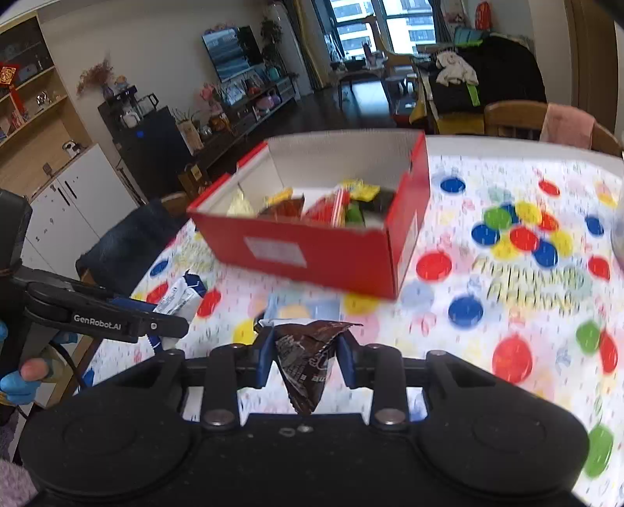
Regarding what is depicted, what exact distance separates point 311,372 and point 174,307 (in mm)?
166

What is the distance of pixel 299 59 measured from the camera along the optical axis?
151.64 inches

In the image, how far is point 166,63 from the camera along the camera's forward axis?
2.22 m

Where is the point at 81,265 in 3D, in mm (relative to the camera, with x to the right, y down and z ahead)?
(-540, 0, 544)

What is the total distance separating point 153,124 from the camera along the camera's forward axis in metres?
1.93

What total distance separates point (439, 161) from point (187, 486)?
1.843 ft

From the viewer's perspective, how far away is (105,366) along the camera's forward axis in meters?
0.36

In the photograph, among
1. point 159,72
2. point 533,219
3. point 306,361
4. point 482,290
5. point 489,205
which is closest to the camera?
point 306,361

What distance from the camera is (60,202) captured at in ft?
4.43

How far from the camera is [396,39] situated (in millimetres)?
3421

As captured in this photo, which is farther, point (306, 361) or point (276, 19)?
point (276, 19)

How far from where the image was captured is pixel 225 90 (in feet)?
10.02

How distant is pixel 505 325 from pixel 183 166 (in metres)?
2.61

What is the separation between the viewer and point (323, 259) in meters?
0.30

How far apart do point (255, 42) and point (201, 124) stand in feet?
6.23

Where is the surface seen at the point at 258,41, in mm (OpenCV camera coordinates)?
(-729, -3409, 3400)

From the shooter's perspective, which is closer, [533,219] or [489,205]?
[533,219]

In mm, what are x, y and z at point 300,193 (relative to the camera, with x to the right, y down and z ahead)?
(-12, -132, 523)

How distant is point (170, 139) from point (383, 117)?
6.773ft

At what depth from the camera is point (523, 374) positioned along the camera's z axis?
7.81 inches

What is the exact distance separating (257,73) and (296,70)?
0.76m

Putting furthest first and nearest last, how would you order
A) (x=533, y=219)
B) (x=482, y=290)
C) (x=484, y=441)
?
1. (x=533, y=219)
2. (x=482, y=290)
3. (x=484, y=441)

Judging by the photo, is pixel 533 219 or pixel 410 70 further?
pixel 410 70
